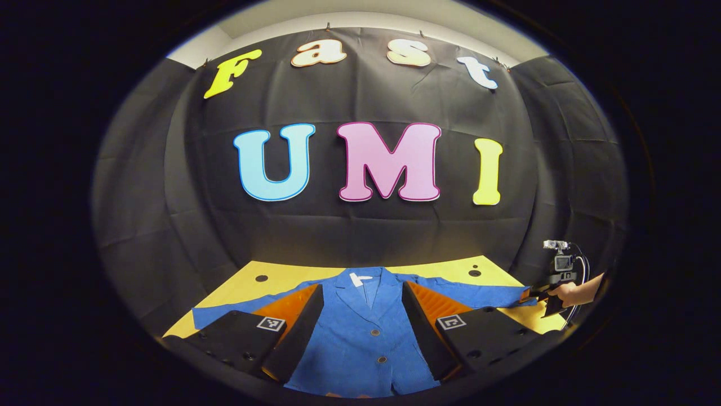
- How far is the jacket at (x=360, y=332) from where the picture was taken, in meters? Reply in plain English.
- In this image, the depth of the jacket at (x=360, y=332) is roughly 0.342m.
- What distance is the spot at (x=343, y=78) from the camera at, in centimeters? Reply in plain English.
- The z-distance from the camera to the spot at (x=343, y=78) is 48.8cm.
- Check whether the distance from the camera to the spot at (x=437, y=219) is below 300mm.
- no
